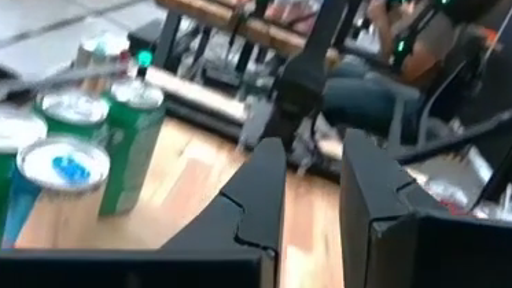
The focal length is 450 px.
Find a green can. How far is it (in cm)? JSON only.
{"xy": [135, 98], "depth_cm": 39.5}
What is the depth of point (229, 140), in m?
0.767
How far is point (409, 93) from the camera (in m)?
2.021
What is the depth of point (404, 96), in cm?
202.9
